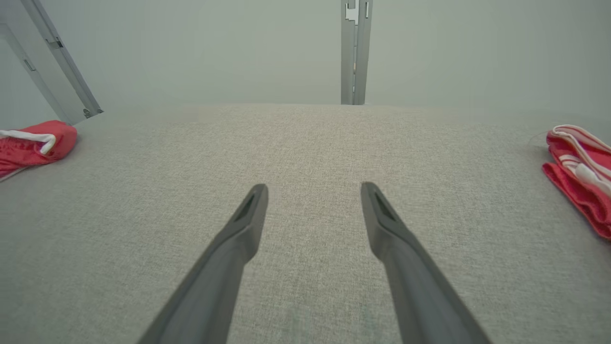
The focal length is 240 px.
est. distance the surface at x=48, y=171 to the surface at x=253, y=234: 42.1 centimetres.
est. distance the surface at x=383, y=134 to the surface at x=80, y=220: 36.1 centimetres.
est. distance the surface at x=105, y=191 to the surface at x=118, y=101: 85.4 centimetres.
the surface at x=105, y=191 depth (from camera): 26.9 centimetres.
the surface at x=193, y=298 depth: 5.9 centimetres.
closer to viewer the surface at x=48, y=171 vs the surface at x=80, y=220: The surface at x=80, y=220.
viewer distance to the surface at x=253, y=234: 8.3 centimetres.
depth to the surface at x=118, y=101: 89.7 centimetres.
